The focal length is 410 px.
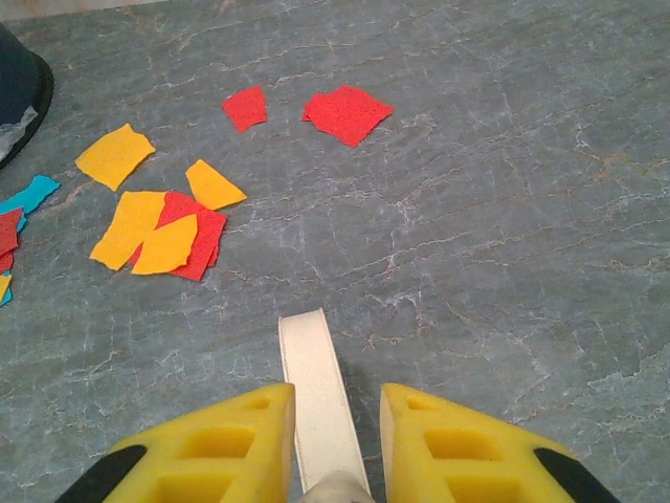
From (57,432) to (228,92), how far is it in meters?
0.310

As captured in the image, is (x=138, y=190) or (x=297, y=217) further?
(x=138, y=190)

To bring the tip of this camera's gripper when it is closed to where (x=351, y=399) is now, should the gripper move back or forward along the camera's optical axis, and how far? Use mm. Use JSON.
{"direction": "forward", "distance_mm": 158}

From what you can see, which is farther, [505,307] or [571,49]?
[571,49]

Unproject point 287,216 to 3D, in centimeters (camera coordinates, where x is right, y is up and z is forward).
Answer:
(-4.0, 2.5, 31.8)

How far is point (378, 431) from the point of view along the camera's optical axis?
0.790 feet

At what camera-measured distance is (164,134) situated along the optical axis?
38.3 centimetres

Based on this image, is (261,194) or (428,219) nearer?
(428,219)

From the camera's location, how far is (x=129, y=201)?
35.2cm

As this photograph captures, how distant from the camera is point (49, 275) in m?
0.333

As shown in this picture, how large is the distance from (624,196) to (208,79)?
14.78 inches

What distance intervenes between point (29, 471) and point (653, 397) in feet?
1.258

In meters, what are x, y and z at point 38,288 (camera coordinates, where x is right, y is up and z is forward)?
(-0.244, -0.033, 0.329)

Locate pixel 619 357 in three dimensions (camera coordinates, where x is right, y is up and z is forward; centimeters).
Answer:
(16.3, -6.4, 23.6)

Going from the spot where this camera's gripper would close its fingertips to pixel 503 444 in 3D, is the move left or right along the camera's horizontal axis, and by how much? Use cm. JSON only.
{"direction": "right", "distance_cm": 2.6}

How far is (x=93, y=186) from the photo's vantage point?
0.369 meters

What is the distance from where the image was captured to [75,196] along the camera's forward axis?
14.44 inches

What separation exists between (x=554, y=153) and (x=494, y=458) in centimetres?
29.3

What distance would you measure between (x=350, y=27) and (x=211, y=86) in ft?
0.489

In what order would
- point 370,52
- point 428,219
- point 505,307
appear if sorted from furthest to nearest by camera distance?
point 370,52 → point 428,219 → point 505,307

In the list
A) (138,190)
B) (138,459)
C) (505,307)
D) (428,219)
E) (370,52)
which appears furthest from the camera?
(370,52)

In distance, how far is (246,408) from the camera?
0.255 ft

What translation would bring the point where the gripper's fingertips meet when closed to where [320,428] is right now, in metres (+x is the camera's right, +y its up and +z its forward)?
(-0.007, -0.032, 0.058)

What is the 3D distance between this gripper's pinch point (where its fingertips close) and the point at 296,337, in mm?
80

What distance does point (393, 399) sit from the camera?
0.081m

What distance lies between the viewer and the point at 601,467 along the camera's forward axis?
8.46 inches

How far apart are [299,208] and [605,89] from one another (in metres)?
0.259
